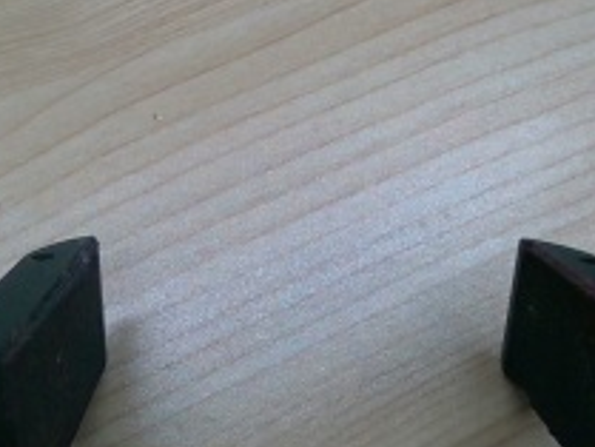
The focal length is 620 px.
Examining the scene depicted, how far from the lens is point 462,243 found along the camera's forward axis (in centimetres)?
11.9

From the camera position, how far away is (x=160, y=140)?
127mm

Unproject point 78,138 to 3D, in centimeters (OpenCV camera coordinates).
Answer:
(-4.6, -1.8, 12.6)

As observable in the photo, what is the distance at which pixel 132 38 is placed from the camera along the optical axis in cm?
14.2

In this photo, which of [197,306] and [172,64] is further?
[172,64]

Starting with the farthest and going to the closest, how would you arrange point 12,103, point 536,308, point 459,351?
point 12,103, point 459,351, point 536,308

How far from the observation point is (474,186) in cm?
12.6

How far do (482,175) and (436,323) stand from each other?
0.114 feet

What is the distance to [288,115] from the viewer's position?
0.436 feet

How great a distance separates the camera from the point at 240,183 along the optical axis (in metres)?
0.12

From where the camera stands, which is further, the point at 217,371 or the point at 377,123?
the point at 377,123

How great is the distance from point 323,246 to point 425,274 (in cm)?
1.9

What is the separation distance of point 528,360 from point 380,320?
2.8cm

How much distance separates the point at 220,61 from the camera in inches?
5.51

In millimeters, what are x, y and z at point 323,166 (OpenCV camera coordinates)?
(5, -11, 126)

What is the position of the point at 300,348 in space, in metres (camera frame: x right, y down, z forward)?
(0.000, 0.022, 0.106)

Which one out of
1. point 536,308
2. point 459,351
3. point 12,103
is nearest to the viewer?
point 536,308

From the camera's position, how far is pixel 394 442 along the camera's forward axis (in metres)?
0.10

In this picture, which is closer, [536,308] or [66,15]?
[536,308]

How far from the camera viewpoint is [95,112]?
0.426ft

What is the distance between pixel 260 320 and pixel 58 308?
0.146ft

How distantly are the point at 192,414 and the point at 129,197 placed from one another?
45 mm
